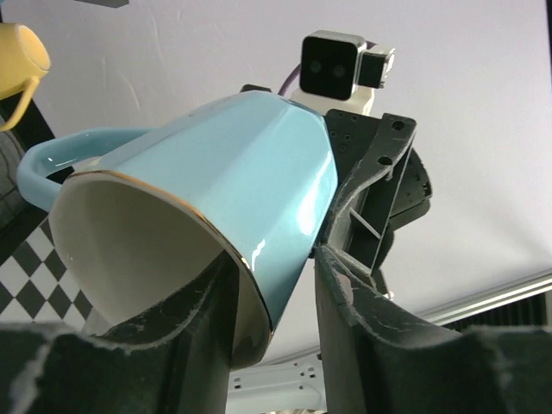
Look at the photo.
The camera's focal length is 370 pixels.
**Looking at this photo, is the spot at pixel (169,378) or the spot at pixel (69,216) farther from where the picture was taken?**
The spot at pixel (69,216).

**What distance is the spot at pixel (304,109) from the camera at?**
16.4 centimeters.

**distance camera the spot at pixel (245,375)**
51.8 centimeters.

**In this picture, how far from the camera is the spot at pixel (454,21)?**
66.6 centimeters.

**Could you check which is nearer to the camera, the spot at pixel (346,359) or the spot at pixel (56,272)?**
The spot at pixel (346,359).

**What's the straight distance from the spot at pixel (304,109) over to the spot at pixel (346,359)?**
12.0 centimeters.

